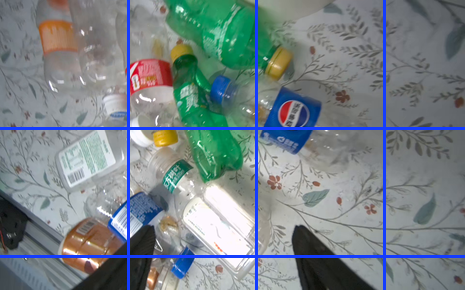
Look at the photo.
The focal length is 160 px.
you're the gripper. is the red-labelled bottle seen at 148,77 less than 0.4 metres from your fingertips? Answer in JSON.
{"answer": true}
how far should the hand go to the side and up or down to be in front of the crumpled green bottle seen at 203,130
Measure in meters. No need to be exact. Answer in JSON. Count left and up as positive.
{"left_m": 0.02, "up_m": 0.02}
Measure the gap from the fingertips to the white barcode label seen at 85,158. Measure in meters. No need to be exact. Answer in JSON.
{"answer_m": 0.24}
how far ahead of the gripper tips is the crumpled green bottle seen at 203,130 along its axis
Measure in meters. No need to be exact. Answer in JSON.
{"answer_m": 0.09}
